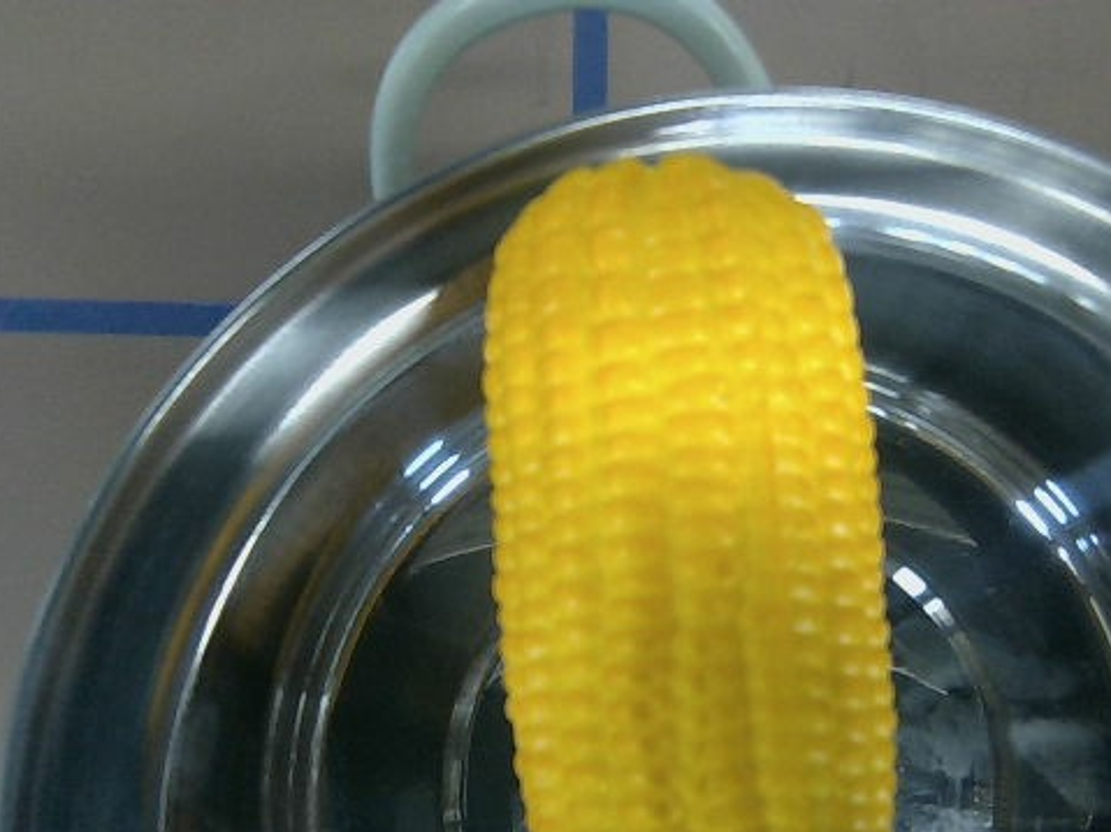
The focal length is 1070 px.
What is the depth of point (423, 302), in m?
0.17
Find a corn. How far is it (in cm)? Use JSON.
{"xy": [692, 589], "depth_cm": 12.2}
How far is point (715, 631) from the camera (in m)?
0.12
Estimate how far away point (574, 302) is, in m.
0.13
